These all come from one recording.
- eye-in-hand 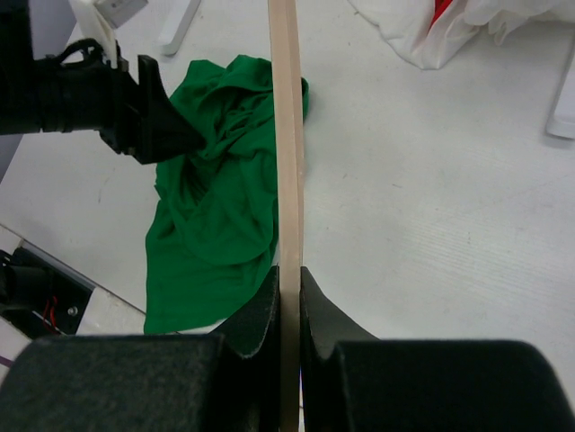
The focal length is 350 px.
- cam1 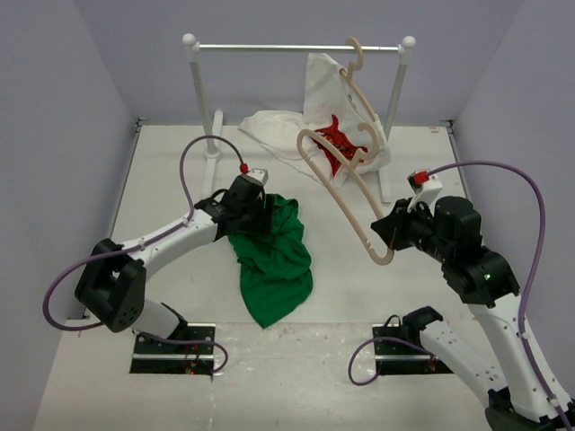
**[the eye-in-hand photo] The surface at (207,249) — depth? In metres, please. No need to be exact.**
Looks like 0.43 meters.

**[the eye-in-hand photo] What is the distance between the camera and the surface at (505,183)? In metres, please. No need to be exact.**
The depth is 0.37 meters.

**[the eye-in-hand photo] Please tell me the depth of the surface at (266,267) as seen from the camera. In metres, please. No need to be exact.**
That's 0.42 meters.

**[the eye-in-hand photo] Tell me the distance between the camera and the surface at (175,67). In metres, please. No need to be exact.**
I'd say 0.57 meters.

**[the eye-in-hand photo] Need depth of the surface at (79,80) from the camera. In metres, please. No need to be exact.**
0.30 meters or so.

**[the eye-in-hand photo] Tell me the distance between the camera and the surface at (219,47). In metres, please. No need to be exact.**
Close to 0.55 meters.

